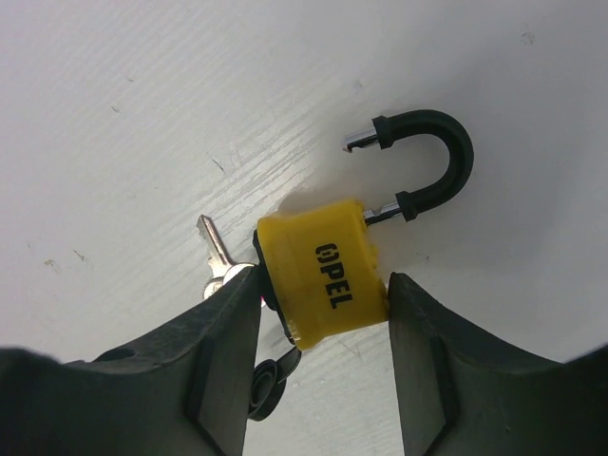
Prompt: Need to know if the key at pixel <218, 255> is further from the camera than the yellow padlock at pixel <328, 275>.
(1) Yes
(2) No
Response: 1

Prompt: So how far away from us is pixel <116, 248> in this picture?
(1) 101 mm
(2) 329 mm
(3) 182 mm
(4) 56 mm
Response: 3

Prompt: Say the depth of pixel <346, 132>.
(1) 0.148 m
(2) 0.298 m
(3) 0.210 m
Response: 1

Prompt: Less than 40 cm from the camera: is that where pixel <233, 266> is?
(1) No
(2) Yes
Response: 2

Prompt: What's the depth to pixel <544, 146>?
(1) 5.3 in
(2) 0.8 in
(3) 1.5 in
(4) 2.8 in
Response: 1

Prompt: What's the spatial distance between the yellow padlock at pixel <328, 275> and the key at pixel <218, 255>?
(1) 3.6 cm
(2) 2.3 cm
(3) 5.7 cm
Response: 3

